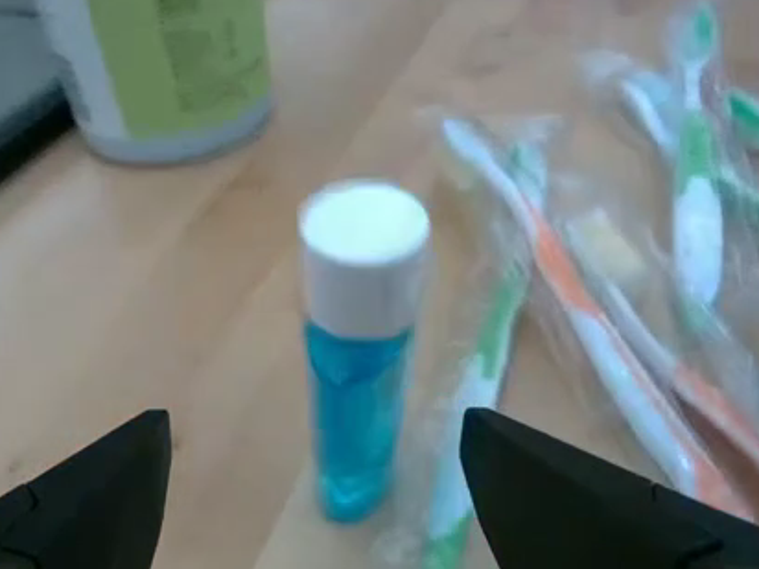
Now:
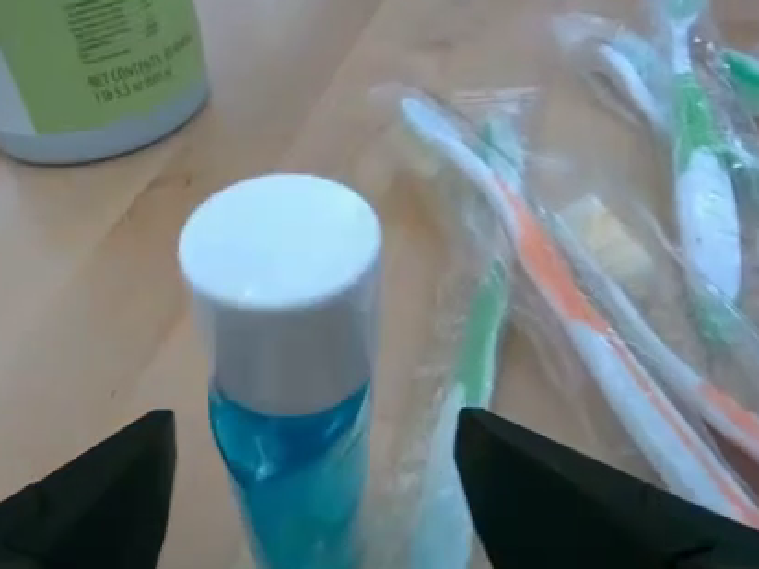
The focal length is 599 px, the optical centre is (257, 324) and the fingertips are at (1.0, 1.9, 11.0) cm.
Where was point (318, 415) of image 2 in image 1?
[379, 342]
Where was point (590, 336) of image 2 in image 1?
[588, 322]
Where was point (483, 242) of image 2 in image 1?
[506, 245]
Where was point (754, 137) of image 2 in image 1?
[745, 167]
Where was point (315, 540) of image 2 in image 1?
[368, 450]
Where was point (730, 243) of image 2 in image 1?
[713, 256]
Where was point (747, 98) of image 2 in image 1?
[743, 134]
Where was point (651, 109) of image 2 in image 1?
[661, 139]
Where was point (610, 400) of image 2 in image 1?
[598, 370]
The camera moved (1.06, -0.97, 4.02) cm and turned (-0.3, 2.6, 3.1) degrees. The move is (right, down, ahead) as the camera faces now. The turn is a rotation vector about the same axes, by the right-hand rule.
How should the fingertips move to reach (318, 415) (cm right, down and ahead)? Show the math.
Same point in image 1: (379, 342)
Lens distortion: small
Corrected for the turn = (379, 342) rotated by (0.3, -2.6, -3.1) degrees = (352, 333)
Parallax in y = 333 - 415 = -82 px
Pixels from centre = 333 - 324 = 9 px
Depth = (focal length · move down - pixels from centre · move ahead) / parallax = (599 · (-0.97) - 9 · 4.02) / (-82) = (-581.03 - 36.18) / (-82) = -617.21 / (-82) = 7.5 cm
Right of the camera = (x - centre x) · depth / focal length = (318 - 257) · 7.5 / 599 = 0.8 cm
Down from the camera = (y - centre y) · depth / focal length = (415 - 324) · 7.5 / 599 = 1.1 cm
From the fingertips = (right, down, depth) - fingertips = (0.8, 1.1, 7.5) - (1.0, 1.9, 11.0) = (-0.2, -0.8, -3.5) cm
Between the fingers? no
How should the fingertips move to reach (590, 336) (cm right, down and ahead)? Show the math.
Same point in image 1: (588, 322)
Lens distortion: small
Corrected for the turn = (588, 322) rotated by (0.3, -2.6, -3.1) degrees = (553, 302)
Parallax in x = 553 - 590 = -37 px
Pixels from centre = 553 - 257 = 296 px
Depth = (focal length · move right - pixels from centre · move ahead) / parallax = (599 · 1.06 - 296 · 4.02) / (-37) = (634.94 - 1189.92) / (-37) = -554.98 / (-37) = 15.0 cm
Right of the camera = (x - centre x) · depth / focal length = (590 - 257) · 15.0 / 599 = 8.3 cm
Down from the camera = (y - centre y) · depth / focal length = (336 - 324) · 15.0 / 599 = 0.3 cm
From the fingertips = (right, down, depth) - fingertips = (8.3, 0.3, 15.0) - (1.0, 1.9, 11.0) = (7.3, -1.6, 4.0) cm
Between the fingers? no
